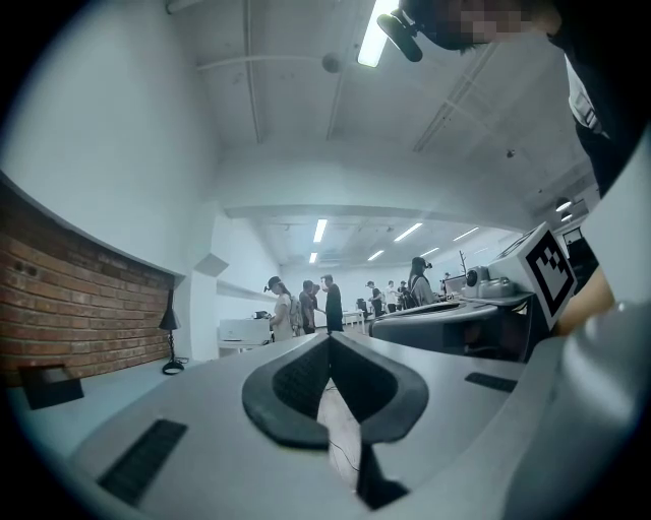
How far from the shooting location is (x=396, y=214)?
188.5 cm

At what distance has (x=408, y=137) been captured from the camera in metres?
1.911

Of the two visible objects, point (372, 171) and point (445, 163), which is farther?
point (445, 163)

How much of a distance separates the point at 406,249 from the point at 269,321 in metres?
4.549

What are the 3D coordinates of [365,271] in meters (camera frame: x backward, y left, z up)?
(-5.113, -1.326, -0.468)

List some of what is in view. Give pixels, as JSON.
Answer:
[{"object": "high ceiling", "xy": [305, 101]}]

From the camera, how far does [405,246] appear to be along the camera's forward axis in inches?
179.74

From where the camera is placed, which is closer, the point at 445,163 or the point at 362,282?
the point at 445,163

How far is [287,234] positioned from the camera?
3956 mm

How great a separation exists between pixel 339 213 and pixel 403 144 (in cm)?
179.2

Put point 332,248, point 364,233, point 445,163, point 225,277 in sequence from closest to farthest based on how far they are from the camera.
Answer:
point 225,277
point 445,163
point 364,233
point 332,248

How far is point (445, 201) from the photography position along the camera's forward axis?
76.56 inches

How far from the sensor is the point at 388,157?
1958mm

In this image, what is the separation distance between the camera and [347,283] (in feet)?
16.111

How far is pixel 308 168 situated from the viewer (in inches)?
65.83

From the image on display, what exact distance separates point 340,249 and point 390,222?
1.726 metres

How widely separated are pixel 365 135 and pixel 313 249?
333.9cm

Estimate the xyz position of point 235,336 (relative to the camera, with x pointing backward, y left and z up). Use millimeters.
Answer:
(-1567, 1092, -947)
